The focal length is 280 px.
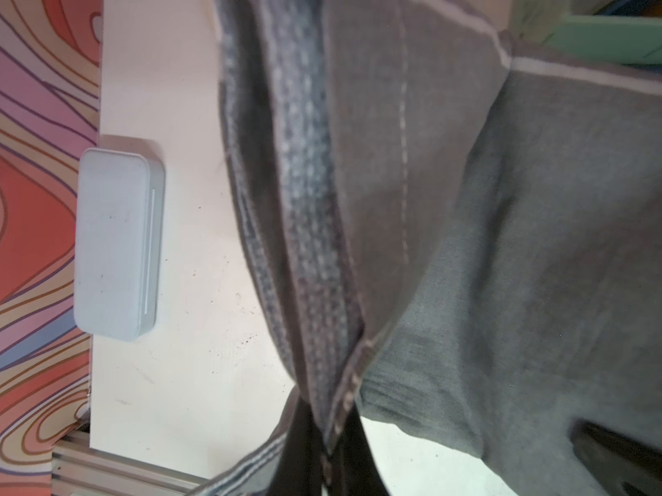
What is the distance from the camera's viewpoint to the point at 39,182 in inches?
12.48

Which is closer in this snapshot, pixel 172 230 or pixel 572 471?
pixel 572 471

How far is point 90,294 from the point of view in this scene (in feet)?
1.046

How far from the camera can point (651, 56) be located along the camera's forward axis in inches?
8.12

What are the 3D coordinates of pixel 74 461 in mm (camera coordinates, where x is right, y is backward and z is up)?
(-356, -382, -277)

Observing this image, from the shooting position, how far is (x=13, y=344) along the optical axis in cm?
32.0

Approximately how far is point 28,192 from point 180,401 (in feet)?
0.949

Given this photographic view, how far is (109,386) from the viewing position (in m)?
0.364

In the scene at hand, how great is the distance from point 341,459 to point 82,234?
1.260 feet

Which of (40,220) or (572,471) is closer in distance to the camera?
(572,471)

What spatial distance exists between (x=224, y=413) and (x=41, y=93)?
40.7 centimetres

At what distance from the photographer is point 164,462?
1.199ft

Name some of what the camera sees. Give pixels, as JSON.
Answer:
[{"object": "stitched hem", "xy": [307, 215]}]

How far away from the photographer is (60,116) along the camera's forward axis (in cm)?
32.4

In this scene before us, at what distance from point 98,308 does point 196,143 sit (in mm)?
213

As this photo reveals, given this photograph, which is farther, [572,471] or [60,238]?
[60,238]

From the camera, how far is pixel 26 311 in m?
0.326

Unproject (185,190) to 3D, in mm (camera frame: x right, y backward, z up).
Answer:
(-171, -324, 64)
